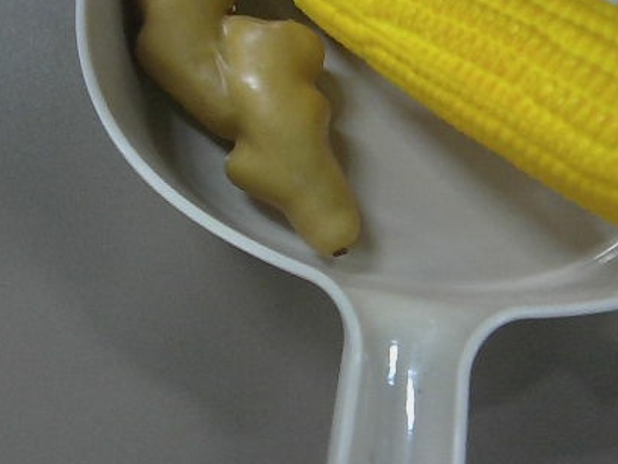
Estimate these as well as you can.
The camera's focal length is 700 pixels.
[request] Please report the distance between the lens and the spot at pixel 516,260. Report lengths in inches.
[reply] Looks like 9.4 in.
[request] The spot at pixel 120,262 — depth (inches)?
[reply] Close to 9.3 in.
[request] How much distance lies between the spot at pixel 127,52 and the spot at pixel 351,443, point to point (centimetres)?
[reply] Approximately 14.8 cm.
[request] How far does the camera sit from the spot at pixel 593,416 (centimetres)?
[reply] I'd estimate 23.5 cm.
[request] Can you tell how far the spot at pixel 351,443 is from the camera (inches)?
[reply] I'd estimate 6.4 in.
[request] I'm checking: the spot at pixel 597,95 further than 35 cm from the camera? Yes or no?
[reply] No
